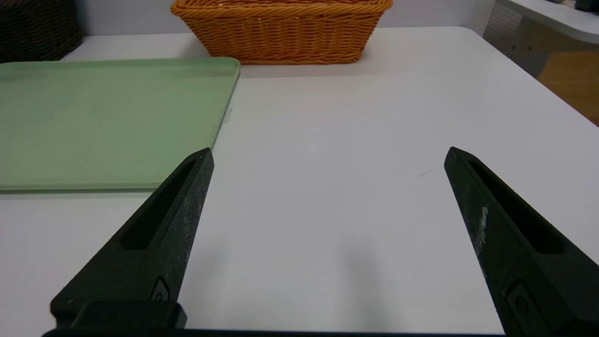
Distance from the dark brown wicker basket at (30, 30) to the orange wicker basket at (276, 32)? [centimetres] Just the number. 35.6
